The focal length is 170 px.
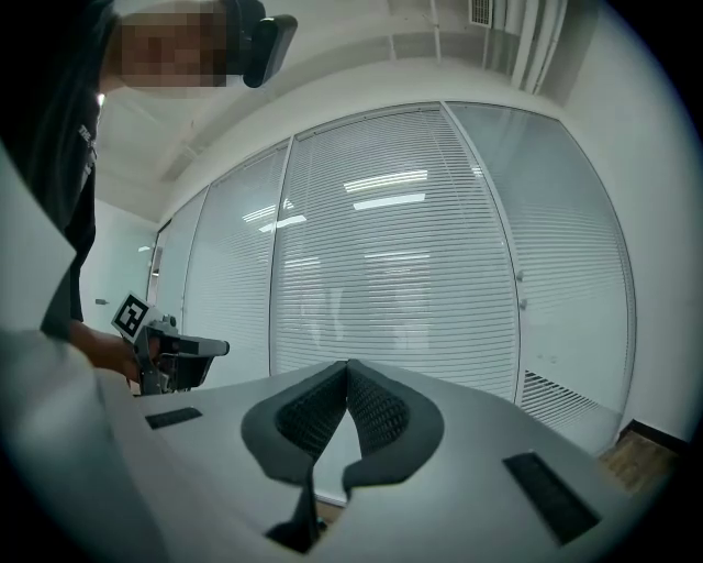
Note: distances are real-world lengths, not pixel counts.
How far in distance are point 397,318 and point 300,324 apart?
0.423m

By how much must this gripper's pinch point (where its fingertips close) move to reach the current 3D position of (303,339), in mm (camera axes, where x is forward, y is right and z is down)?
(600, -196, 218)

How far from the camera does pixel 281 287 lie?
31.12 inches

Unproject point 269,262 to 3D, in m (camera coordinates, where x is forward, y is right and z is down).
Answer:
(0.832, -0.421, -0.087)

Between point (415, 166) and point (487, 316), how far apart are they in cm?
72.8

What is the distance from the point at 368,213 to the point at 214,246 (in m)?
1.150

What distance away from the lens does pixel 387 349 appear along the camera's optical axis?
59.1cm

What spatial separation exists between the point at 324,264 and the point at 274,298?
0.318m

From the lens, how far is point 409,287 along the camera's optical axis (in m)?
0.608

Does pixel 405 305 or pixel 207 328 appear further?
pixel 207 328

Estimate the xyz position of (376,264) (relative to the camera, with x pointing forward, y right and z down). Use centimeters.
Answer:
(66.5, 10.9, -5.8)

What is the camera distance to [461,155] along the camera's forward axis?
2.042 feet

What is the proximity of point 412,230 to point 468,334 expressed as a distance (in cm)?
45.4

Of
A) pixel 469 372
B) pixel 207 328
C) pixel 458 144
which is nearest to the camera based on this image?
pixel 469 372

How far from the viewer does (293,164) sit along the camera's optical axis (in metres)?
0.958

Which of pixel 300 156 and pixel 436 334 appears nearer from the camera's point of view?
pixel 436 334

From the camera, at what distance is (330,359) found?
2.150 ft

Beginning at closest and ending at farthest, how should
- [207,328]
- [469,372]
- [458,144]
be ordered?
[469,372] < [458,144] < [207,328]

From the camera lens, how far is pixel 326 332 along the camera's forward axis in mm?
679

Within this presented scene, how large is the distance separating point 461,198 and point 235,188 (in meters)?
1.573

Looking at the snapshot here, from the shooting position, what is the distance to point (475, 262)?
0.541m

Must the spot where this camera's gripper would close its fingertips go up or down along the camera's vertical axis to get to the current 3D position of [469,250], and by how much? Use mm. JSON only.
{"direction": "up", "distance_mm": 163}

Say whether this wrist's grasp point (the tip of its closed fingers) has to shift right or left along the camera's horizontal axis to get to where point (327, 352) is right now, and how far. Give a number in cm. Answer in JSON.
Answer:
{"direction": "left", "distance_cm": 8.2}

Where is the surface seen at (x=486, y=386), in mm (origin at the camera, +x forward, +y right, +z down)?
(441, 499, 394)

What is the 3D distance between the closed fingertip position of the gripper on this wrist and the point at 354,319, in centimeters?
55.8

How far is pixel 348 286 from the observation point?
0.686 m

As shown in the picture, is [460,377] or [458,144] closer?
[460,377]
